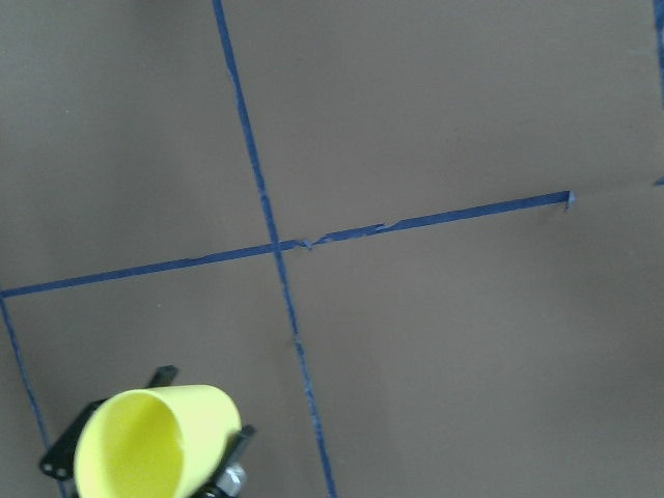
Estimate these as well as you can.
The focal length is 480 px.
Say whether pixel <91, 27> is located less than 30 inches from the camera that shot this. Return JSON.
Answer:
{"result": true}
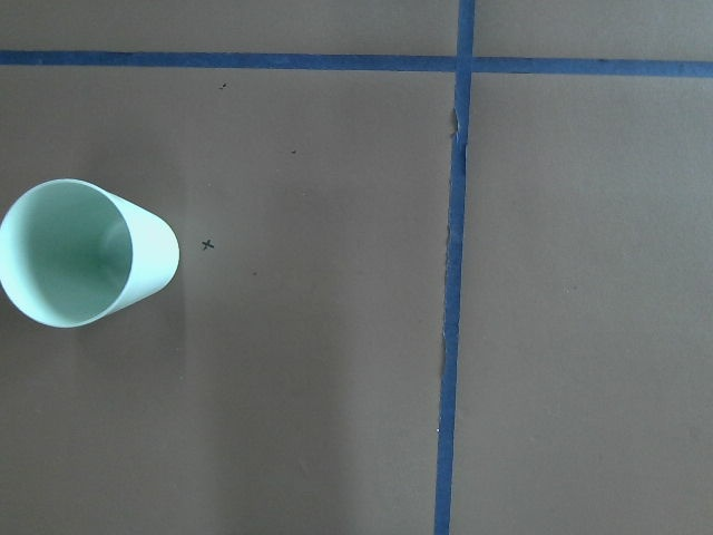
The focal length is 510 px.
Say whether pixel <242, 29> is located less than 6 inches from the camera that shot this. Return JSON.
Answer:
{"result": false}
